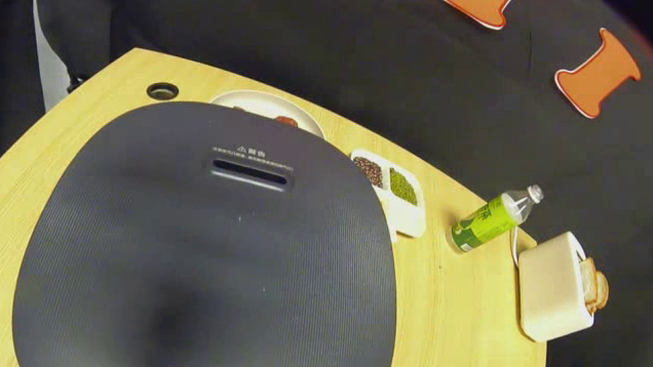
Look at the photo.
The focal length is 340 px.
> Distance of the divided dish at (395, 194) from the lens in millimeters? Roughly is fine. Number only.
563
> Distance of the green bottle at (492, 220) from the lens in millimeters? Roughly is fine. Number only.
508
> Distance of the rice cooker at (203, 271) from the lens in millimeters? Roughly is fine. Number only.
133
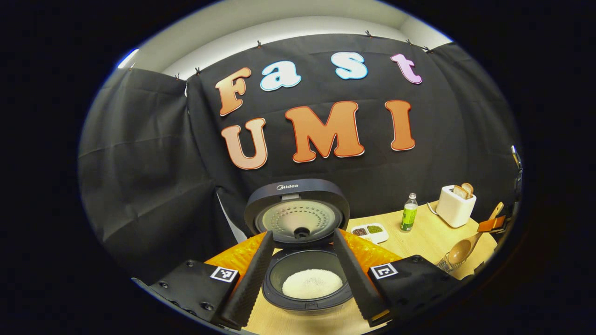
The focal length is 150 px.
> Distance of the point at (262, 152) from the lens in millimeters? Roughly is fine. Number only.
808
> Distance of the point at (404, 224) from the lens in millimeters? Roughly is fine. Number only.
477
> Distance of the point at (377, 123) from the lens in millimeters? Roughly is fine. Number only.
617
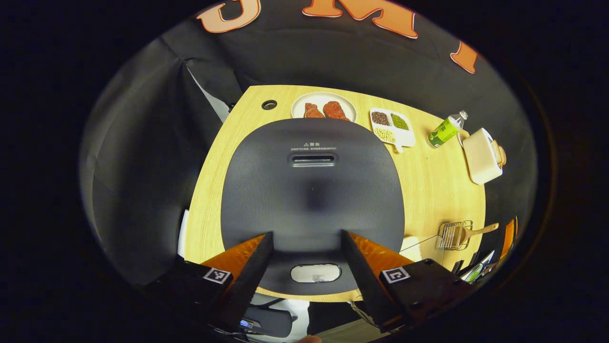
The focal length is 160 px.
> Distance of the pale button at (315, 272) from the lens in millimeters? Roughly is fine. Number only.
126
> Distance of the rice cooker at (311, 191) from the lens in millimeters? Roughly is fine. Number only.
156
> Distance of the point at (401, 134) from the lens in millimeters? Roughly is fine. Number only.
394
